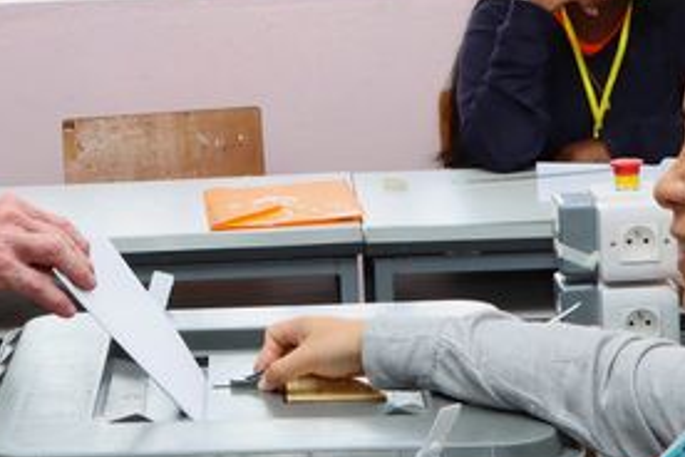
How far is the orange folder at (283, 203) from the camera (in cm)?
327.8
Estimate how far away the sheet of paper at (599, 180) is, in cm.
341.2
